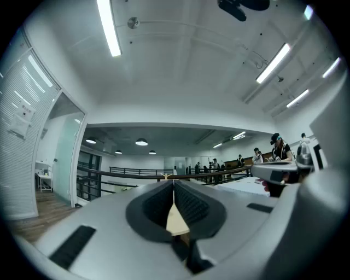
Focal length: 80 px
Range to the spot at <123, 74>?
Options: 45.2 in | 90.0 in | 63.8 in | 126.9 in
63.8 in

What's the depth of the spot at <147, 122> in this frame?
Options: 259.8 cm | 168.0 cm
168.0 cm

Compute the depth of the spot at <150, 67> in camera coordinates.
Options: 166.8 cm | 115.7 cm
166.8 cm

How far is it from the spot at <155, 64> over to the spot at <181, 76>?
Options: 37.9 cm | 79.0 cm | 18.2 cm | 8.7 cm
79.0 cm

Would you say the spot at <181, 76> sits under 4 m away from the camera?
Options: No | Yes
Yes

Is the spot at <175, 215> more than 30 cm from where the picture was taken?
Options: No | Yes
Yes

